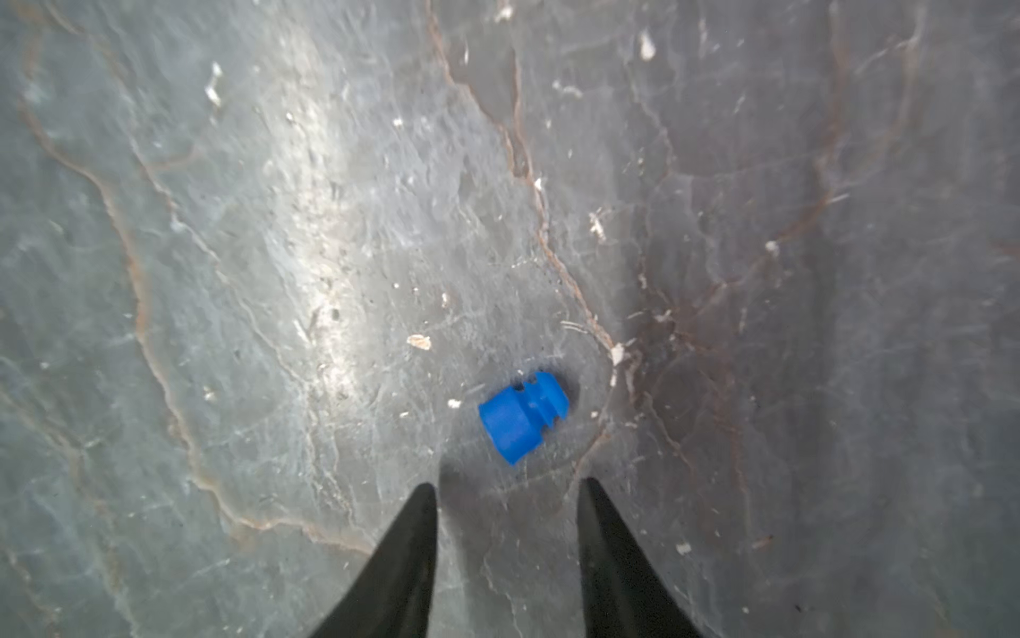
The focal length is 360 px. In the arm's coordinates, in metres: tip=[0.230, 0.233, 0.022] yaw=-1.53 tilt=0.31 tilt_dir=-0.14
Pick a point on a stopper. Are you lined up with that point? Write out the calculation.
Stopper: at (521, 417)
Going straight down, the gripper lands at: (502, 485)
Error right in the picture ~ 0.005 m
Error up in the picture ~ 0.024 m
Picture right, in the arm's axes = (cos(yaw), sin(yaw)) = (cos(-1.53), sin(-1.53)) = (0.041, -0.999)
Picture up, in the arm's axes = (-sin(yaw), cos(yaw)) = (0.999, 0.041)
Move = error right * picture right + error up * picture up = 0.005 * (0.041, -0.999) + 0.024 * (0.999, 0.041) = (0.024, -0.004) m
Target = tip + move = (0.230, 0.233) + (0.024, -0.004) = (0.254, 0.229) m
Length of the move = sqrt(0.024**2 + (-0.004)**2) = 0.024 m
Lined up (within 0.02 m)? 0.024 >= 0.02, so no
